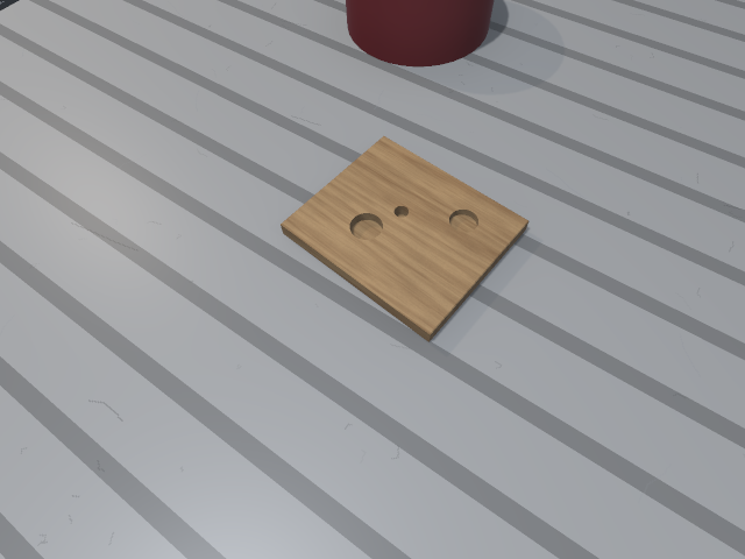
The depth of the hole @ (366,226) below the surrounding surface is 0.6 centimeters.
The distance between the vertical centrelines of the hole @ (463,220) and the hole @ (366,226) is 5.3 centimeters.
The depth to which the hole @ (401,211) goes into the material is 0.8 centimeters.
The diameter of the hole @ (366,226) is 1.8 centimeters.
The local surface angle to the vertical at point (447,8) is 0 deg.
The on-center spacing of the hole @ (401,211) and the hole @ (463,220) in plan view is 3.5 centimeters.
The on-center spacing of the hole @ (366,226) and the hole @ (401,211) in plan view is 2.2 centimeters.
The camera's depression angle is 59 deg.
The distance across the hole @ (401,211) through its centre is 0.8 centimeters.
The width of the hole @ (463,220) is 1.6 centimeters.
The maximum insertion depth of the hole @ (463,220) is 0.5 centimeters.
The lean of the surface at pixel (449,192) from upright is 90 deg.
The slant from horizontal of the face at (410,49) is 90 deg.
